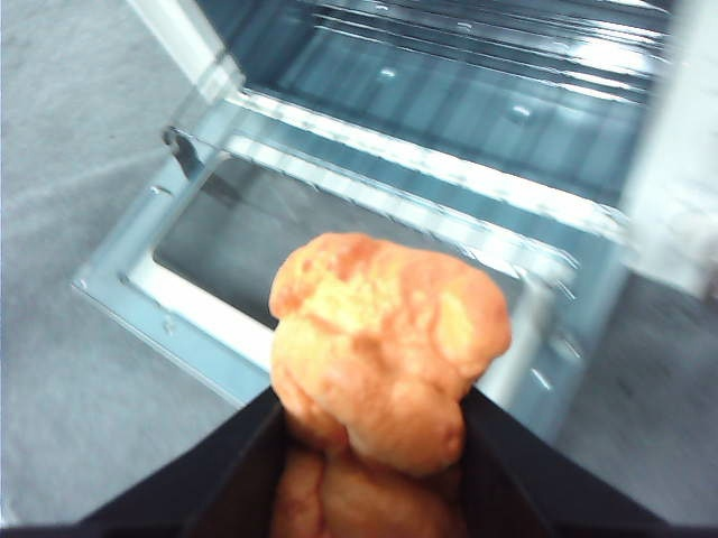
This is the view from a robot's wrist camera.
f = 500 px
- the surface at column 355, row 179 depth (from camera): 0.320 metres
- distance from the surface at column 355, row 179 to the bread seen at column 380, row 348: 0.238 metres
- the door seen at column 224, row 280 to the surface at column 146, row 417 straight line: 0.101 metres
- the surface at column 425, row 398 depth (from camera): 0.089 metres
- the surface at column 361, row 193 z-depth: 0.321 metres
- the door seen at column 224, row 280 depth estimate: 0.354 metres
- extra depth of the surface at column 360, row 70 over the surface at column 572, row 364: 0.107 metres
- nearer of the bread seen at column 380, row 348 and the surface at column 227, row 392: The bread seen at column 380, row 348
